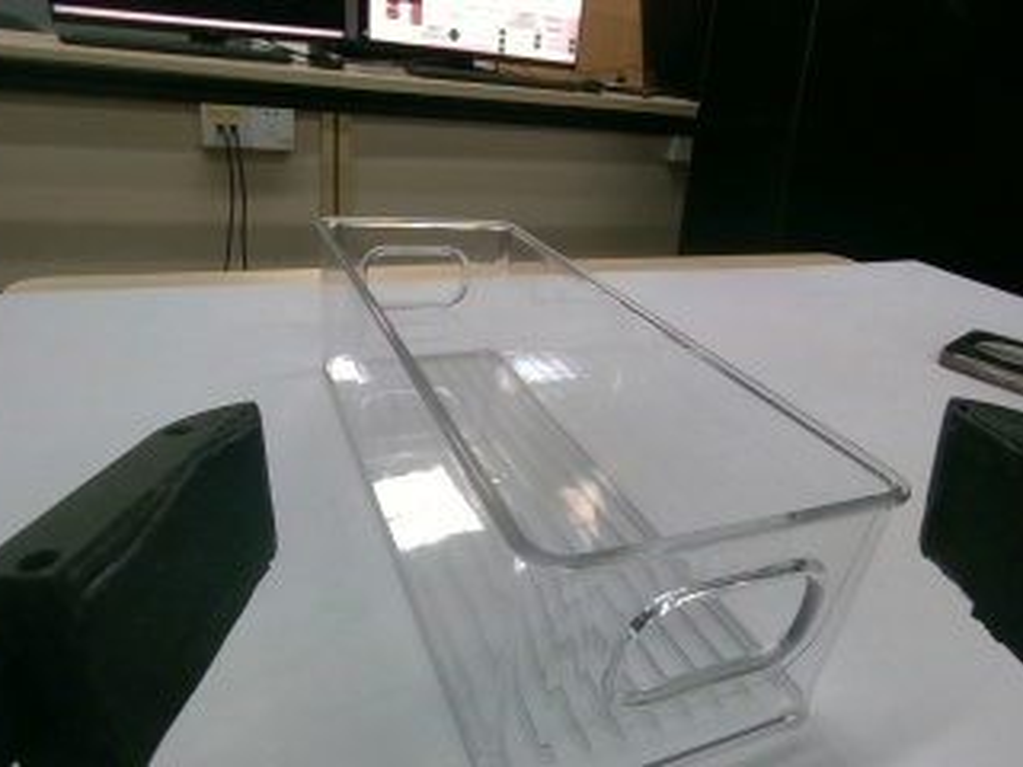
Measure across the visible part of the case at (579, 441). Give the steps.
Real size ≈ 13.3 cm
Edge pixels: (435, 664), (657, 321)
Apparent size = sqrt((657 - 435)^2 + (664 - 321)^2) = 409 px
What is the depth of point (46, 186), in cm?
123.7
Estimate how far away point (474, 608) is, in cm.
15.7
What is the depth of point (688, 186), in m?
1.528
